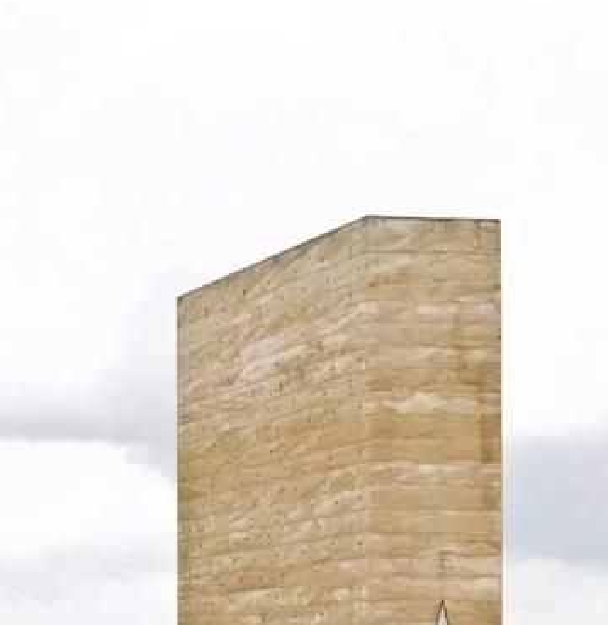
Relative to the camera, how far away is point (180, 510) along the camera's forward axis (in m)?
38.6

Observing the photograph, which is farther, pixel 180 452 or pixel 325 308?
pixel 180 452

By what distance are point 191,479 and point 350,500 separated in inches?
318

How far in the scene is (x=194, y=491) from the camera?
38.1m

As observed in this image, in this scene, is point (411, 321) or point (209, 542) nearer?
point (411, 321)

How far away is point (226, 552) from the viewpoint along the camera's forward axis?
3599cm

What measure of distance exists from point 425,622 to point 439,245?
719cm

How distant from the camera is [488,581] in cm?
3040

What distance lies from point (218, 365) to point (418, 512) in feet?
28.3

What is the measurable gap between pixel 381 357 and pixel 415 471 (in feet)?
7.45

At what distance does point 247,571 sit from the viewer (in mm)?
34927

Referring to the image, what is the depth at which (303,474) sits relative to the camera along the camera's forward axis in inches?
1298

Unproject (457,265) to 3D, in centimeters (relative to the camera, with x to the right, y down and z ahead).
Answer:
(295, -90, 3149)

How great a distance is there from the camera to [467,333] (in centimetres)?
3120

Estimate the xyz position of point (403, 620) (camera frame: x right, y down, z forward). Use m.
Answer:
(1.83, 5.70, 30.04)

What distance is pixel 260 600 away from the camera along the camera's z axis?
3420cm

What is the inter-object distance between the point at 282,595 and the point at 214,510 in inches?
162

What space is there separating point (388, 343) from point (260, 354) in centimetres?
503

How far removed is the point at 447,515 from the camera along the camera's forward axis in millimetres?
30406

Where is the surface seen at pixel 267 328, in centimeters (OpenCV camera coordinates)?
(-78, 35, 3525)

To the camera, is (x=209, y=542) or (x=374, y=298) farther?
(x=209, y=542)
